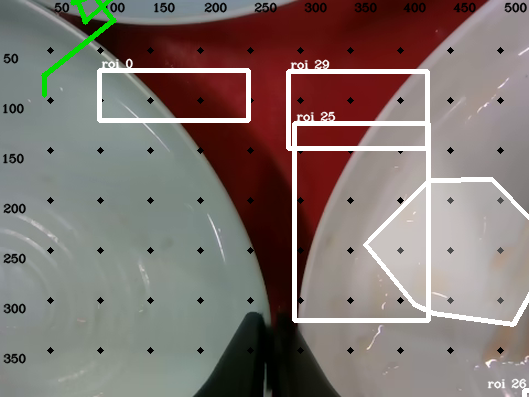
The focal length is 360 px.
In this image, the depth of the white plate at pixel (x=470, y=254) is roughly 92 mm.
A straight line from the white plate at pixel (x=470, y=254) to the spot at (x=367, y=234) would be 26 mm long.
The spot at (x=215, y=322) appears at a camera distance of 109 mm.
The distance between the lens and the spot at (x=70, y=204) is 110 mm.
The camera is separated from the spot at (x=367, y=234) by 97 mm.
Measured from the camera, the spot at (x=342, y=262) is 98 mm away.
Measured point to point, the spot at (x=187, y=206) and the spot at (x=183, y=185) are 6 mm apart.
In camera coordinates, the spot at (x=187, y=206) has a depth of 102 mm.
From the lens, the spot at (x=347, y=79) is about 90 mm away.
